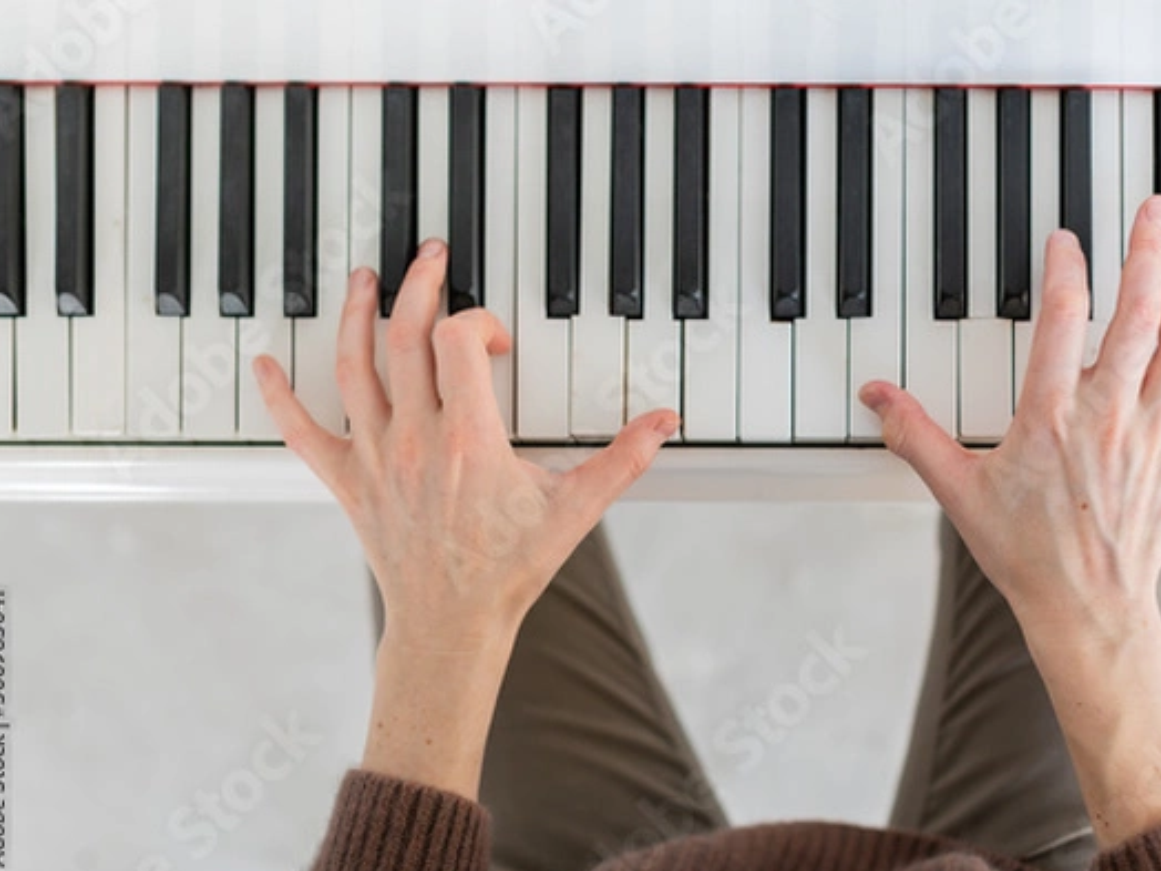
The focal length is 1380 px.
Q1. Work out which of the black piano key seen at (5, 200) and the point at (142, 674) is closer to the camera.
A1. the black piano key seen at (5, 200)

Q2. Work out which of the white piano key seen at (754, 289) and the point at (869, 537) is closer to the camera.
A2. the white piano key seen at (754, 289)

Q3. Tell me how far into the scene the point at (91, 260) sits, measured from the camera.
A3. around 59 cm

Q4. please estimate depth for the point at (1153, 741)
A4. around 58 cm

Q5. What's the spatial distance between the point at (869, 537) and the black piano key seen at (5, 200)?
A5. around 46 cm

